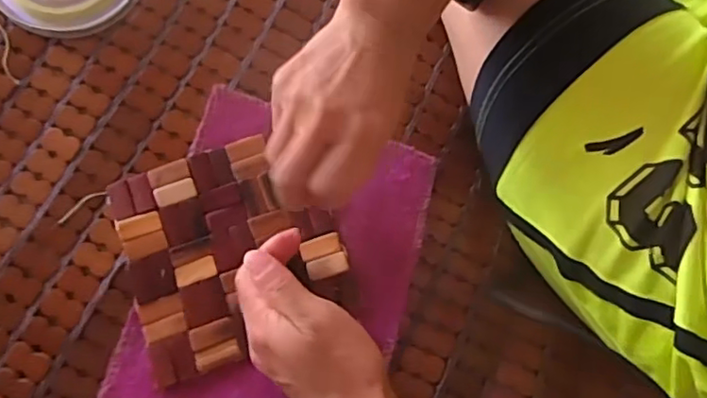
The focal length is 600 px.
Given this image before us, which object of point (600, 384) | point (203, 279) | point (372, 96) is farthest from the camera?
point (600, 384)

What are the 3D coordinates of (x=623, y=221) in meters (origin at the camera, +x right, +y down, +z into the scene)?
(0.162, 0.013, 0.367)

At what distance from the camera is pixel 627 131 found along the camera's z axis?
1.200ft

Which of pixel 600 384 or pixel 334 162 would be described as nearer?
pixel 334 162

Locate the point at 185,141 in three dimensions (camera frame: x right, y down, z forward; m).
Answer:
(-0.121, -0.042, 0.426)

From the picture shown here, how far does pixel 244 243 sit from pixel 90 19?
0.201 m

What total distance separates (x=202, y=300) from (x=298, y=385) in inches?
4.31

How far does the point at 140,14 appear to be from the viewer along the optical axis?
43.7 centimetres

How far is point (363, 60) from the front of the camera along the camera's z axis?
0.337m

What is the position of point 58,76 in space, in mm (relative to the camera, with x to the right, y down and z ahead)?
(-214, -89, 423)

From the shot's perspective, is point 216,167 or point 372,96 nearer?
point 372,96

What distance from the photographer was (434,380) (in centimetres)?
41.8

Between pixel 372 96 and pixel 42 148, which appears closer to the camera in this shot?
pixel 372 96

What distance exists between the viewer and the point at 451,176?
18.00 inches

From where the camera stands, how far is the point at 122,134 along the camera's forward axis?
42.1 centimetres

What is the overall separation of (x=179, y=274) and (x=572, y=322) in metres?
0.284

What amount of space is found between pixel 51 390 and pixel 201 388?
9.4 cm

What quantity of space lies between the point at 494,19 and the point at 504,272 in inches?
7.27

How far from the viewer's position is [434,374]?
41.9 centimetres

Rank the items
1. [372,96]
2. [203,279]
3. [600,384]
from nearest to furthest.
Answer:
[372,96] → [203,279] → [600,384]

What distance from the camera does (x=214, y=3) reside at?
44.5cm

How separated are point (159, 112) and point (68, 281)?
0.424 ft

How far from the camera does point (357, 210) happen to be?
42.6cm
